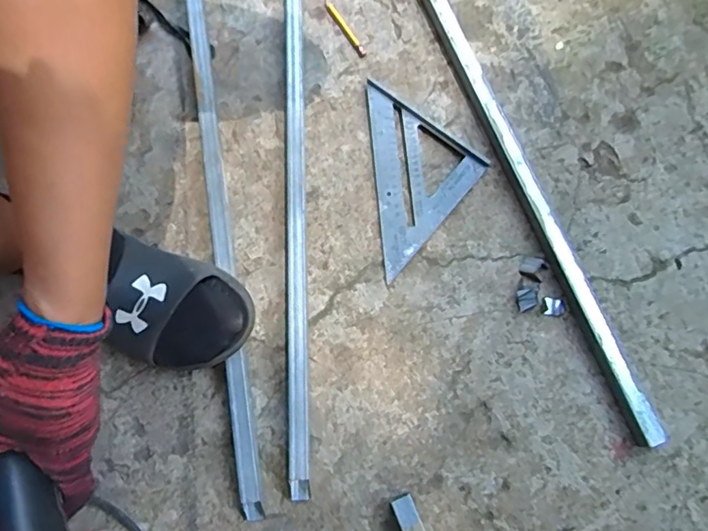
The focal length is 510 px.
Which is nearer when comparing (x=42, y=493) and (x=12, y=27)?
(x=12, y=27)

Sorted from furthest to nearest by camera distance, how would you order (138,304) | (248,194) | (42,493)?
(248,194), (138,304), (42,493)

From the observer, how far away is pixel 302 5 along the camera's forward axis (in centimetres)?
66.3

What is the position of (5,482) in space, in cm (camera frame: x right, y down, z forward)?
(-22.7, 14.1, 33.1)

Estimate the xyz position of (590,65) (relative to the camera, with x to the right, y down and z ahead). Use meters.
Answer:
(0.286, -0.243, 0.627)

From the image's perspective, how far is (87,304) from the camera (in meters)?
0.33

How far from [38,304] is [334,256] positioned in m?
0.31

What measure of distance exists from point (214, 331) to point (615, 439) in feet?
1.34

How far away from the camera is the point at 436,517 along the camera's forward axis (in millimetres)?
494

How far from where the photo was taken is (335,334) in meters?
0.55

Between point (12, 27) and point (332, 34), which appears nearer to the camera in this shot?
point (12, 27)

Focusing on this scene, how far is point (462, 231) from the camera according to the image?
0.57 m

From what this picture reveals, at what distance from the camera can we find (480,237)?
57.2 cm

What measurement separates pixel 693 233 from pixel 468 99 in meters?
0.29

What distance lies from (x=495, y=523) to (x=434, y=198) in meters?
0.33

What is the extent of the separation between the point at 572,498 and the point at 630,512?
0.05 metres

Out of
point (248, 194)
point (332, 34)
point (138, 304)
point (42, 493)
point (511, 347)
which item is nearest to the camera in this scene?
point (42, 493)

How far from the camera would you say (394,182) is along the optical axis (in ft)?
1.93

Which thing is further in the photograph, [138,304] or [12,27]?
[138,304]

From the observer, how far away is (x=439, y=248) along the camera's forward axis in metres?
0.57

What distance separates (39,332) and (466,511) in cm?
40.3

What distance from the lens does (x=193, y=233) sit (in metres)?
0.58

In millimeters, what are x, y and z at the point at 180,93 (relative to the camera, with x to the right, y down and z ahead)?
(-214, -212, 631)
